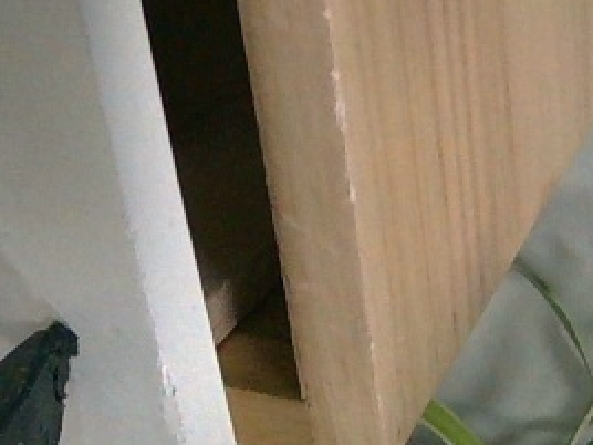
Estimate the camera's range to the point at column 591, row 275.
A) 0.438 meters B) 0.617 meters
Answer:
A) 0.438 meters
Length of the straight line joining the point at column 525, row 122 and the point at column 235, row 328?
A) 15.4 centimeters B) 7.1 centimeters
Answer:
B) 7.1 centimeters
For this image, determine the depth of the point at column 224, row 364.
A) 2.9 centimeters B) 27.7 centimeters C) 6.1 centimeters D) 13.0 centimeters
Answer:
D) 13.0 centimeters
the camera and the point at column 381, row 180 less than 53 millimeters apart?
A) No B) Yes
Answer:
A) No
